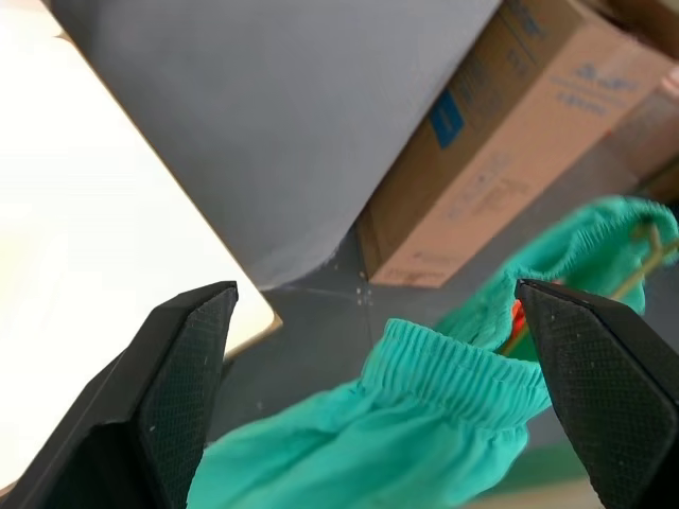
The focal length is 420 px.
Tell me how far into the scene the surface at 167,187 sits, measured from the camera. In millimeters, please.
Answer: 376mm.
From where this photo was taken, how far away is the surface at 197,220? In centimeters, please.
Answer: The camera is 36.7cm from the surface at 197,220.
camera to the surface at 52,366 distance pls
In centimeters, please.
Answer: 25.3cm.
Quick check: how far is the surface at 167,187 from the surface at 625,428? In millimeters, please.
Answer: Looks like 378mm.
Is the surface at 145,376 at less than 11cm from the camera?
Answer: Yep
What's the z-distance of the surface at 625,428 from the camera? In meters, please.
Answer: About 0.068m from the camera.
